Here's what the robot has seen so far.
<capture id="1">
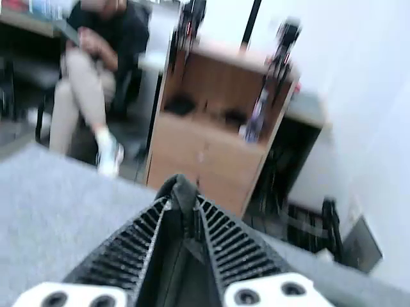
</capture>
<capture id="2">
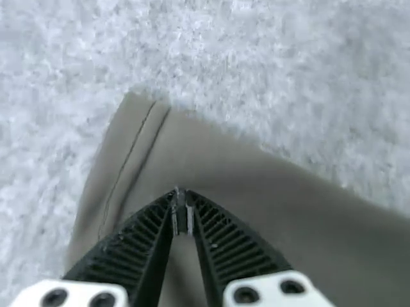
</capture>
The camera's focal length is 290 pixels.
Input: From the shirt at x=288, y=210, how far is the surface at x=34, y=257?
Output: Approximately 0.12 m.
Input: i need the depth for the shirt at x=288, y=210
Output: Approximately 0.13 m.
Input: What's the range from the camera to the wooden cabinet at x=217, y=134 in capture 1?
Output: Approximately 1.34 m.
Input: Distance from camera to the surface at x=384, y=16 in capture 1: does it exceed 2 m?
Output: No.
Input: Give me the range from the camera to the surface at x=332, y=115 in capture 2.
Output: Approximately 0.13 m.
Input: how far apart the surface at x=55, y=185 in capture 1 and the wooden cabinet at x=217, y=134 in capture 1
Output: Approximately 0.81 m.
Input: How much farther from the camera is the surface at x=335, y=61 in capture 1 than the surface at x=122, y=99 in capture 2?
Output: 1.48 m.
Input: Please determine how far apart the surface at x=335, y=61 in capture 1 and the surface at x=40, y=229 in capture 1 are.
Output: Approximately 1.62 m.
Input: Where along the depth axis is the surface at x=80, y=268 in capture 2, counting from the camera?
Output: Approximately 0.08 m.
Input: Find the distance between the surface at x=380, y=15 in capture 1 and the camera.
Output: Approximately 1.42 m.
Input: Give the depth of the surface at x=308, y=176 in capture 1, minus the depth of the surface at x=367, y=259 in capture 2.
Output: 1.65 m.
